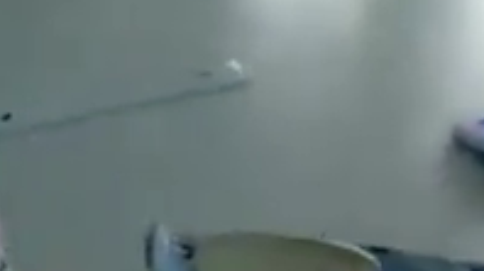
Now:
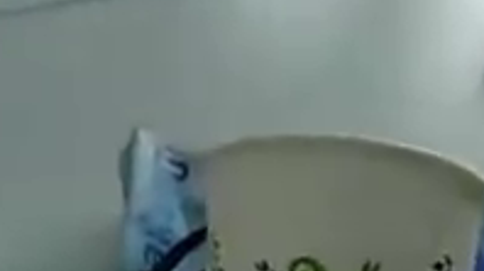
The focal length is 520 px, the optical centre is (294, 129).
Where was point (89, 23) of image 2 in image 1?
[113, 133]
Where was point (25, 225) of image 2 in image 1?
out of view
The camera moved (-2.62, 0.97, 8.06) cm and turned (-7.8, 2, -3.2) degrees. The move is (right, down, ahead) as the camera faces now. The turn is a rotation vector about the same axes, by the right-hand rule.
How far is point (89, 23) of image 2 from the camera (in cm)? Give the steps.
In image 1: (113, 133)
Lens distortion: too large to triangulate
Estimated depth ~ 31.0 cm
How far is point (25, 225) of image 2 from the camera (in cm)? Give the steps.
In image 1: out of view, so can't triangulate
Estimated depth ~ 18.6 cm
